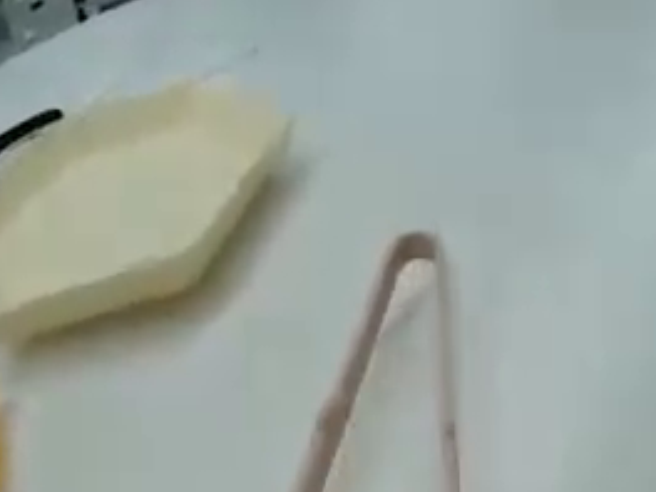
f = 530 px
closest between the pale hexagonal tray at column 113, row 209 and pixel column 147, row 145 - the pale hexagonal tray at column 113, row 209
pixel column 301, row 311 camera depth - 21 centimeters
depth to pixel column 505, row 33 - 47 centimeters
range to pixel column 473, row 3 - 57 centimeters
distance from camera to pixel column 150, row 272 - 20 centimeters
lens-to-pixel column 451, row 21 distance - 51 centimeters
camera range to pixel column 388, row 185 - 27 centimeters
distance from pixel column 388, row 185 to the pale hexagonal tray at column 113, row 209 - 16 centimeters
